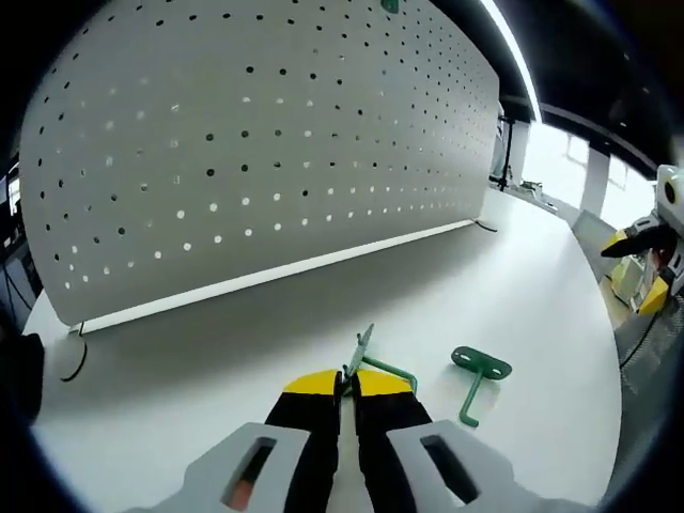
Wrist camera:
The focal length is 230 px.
| deeper object, the surface at (439, 239) vs the surface at (203, 415) | The surface at (439, 239). |
| the surface at (307, 297) to the surface at (222, 233) straight line | 8.6 centimeters. |
| the surface at (288, 285) camera distance | 19.6 centimeters. |
| d(the surface at (439, 239), the surface at (424, 216)) | 4.7 centimeters. |
| farther of the surface at (424, 216) and the surface at (222, 233) | The surface at (424, 216). |
| the surface at (307, 297) z-depth | 18.5 centimeters. |
